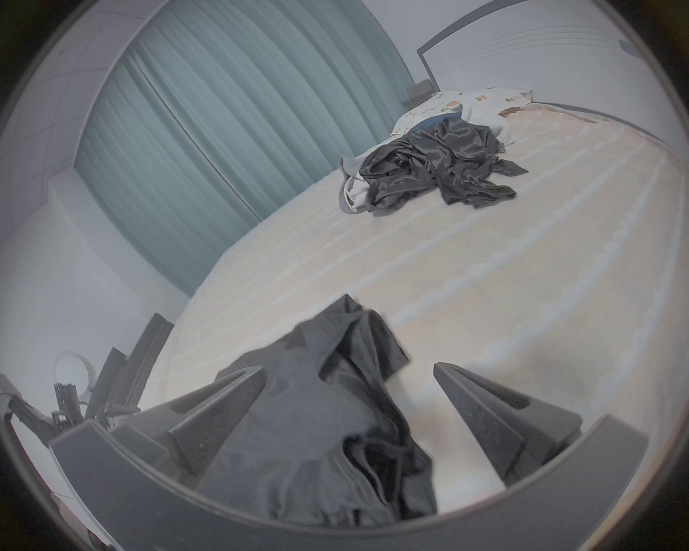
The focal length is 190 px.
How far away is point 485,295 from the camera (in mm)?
144

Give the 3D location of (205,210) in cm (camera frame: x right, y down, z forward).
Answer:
(-130.6, -62.0, 142.7)

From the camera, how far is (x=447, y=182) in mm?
269

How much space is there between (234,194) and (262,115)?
70.1 cm

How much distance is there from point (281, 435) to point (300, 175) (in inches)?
63.05

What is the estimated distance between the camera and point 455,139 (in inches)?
11.00

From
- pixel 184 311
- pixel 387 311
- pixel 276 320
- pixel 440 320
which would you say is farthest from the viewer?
pixel 184 311

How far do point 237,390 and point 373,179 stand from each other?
14.87 inches

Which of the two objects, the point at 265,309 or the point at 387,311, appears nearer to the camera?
the point at 387,311

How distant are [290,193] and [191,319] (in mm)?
1213

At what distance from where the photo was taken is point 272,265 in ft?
1.599

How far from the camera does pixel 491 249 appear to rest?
16.7 cm

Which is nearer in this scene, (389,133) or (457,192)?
(457,192)

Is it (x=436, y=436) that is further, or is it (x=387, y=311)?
(x=387, y=311)

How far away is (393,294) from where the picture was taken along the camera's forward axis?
20.6cm

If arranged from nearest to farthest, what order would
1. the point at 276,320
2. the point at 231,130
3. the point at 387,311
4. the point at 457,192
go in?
the point at 387,311, the point at 457,192, the point at 276,320, the point at 231,130

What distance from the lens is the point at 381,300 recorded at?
0.688 feet

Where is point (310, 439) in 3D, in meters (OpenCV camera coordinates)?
(-0.029, 0.138, 0.124)

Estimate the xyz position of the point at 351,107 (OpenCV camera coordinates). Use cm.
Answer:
(5.3, -125.3, 108.4)

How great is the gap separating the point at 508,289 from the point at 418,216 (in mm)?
183

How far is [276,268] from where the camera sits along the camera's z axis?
0.453m

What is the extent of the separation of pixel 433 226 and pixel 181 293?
2857mm

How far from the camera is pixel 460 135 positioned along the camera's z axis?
0.898 ft
